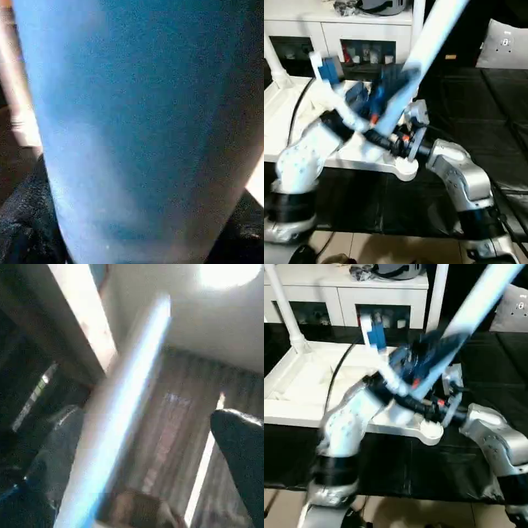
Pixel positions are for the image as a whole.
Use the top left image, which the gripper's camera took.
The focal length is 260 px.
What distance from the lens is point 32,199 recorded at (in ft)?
0.23

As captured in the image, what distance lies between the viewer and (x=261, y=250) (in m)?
0.07

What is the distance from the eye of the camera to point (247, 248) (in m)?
0.07

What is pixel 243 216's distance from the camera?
73 mm
